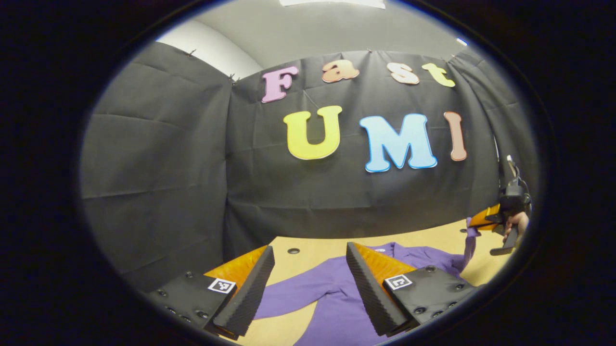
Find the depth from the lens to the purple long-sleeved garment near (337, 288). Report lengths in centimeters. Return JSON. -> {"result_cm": 32.4}
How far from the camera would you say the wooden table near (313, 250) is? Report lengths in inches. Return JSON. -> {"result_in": 24.9}
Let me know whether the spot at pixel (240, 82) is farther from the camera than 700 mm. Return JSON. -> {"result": true}
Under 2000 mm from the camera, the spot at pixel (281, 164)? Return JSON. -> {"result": true}
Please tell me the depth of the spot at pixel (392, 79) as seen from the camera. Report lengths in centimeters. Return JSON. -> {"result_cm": 72.2}
